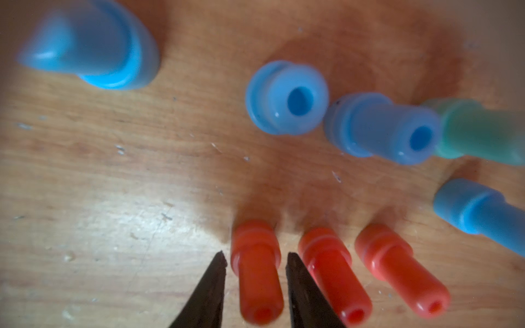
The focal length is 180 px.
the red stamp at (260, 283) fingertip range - 2.1 cm.
